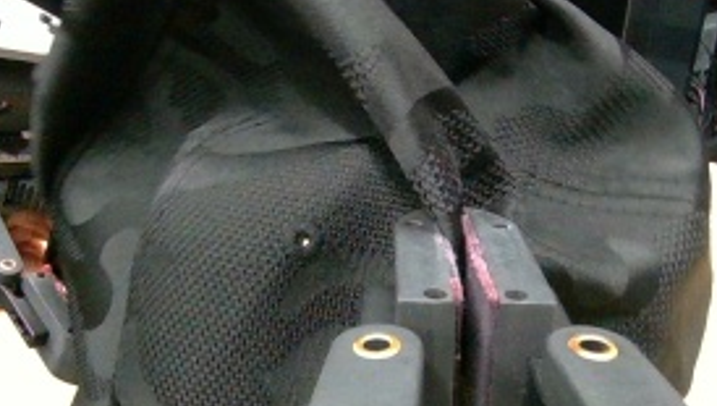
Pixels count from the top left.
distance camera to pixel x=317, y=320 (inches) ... 4
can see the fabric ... YES.
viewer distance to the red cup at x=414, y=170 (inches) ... No red cup in view.
